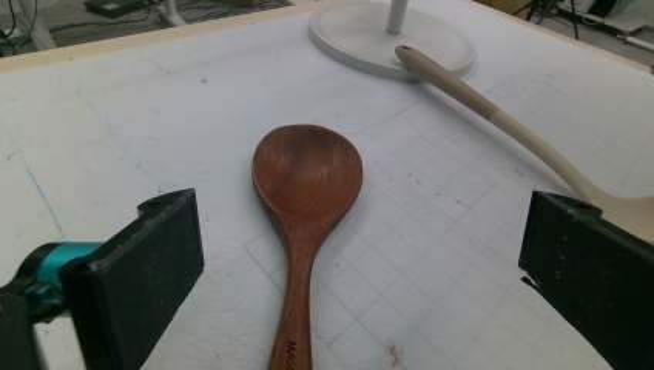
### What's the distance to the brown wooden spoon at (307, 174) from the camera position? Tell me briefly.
The brown wooden spoon at (307, 174) sits about 23.0 centimeters away.

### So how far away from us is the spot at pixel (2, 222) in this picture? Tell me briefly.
Somewhere near 18.1 centimeters.

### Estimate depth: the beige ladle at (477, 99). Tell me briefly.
That's 29.4 centimeters.

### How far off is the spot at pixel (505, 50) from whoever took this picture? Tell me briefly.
Roughly 45.0 centimeters.

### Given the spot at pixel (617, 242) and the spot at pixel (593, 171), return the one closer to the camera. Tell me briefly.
The spot at pixel (617, 242) is nearer the lens.

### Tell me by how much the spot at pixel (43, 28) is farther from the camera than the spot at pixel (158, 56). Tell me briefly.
By about 110.9 centimeters.

